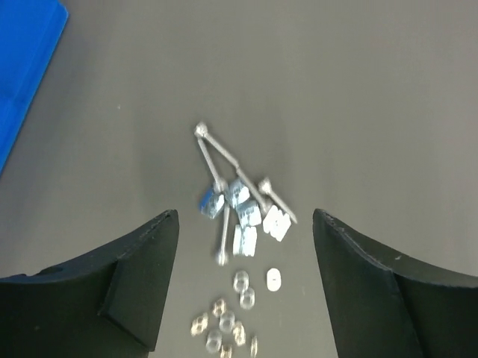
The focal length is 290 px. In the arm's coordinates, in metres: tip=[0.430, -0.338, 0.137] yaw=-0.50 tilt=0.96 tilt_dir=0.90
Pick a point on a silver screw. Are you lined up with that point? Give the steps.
Silver screw: at (202, 132)
Spot straight below the gripper: (217, 210)
Error right in the picture: about -0.014 m
Error up in the picture: about 0.068 m
Picture right, in the arm's axes = (cos(yaw), sin(yaw)) = (cos(-0.50), sin(-0.50)) = (0.878, -0.479)
Picture up, in the arm's axes = (-sin(yaw), cos(yaw)) = (0.479, 0.878)
Move = error right * picture right + error up * picture up = -0.014 * (0.878, -0.479) + 0.068 * (0.479, 0.878) = (0.020, 0.066) m
Goal = tip + move = (0.430, -0.338) + (0.020, 0.066) = (0.450, -0.272) m
Distance to move = sqrt(0.020^2 + 0.066^2) = 0.069 m
Lined up (within 0.02 m)? 0.069 >= 0.02, so no
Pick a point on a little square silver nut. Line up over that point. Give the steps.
Little square silver nut: at (248, 210)
Spot straight below the gripper: (217, 210)
Error right in the picture: about 0.027 m
Error up in the picture: about 0.000 m
Picture right, in the arm's axes = (cos(yaw), sin(yaw)) = (cos(-0.50), sin(-0.50)) = (0.878, -0.479)
Picture up, in the arm's axes = (-sin(yaw), cos(yaw)) = (0.479, 0.878)
Move = error right * picture right + error up * picture up = 0.027 * (0.878, -0.479) + 0.000 * (0.479, 0.878) = (0.024, -0.013) m
Goal = tip + move = (0.430, -0.338) + (0.024, -0.013) = (0.454, -0.351) m
Distance to move = sqrt(0.024^2 + (-0.013)^2) = 0.027 m
Lined up to begin with (within 0.02 m)? 0.027 >= 0.02, so no
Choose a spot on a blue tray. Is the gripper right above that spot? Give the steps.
Blue tray: at (32, 24)
Spot straight below the gripper: (217, 210)
Error right in the picture: about -0.139 m
Error up in the picture: about 0.138 m
Picture right, in the arm's axes = (cos(yaw), sin(yaw)) = (cos(-0.50), sin(-0.50)) = (0.878, -0.479)
Picture up, in the arm's axes = (-sin(yaw), cos(yaw)) = (0.479, 0.878)
Move = error right * picture right + error up * picture up = -0.139 * (0.878, -0.479) + 0.138 * (0.479, 0.878) = (-0.056, 0.188) m
Goal = tip + move = (0.430, -0.338) + (-0.056, 0.188) = (0.374, -0.150) m
Distance to move = sqrt((-0.056)^2 + 0.188^2) = 0.196 m
Lined up (within 0.02 m)? 0.196 >= 0.02, so no
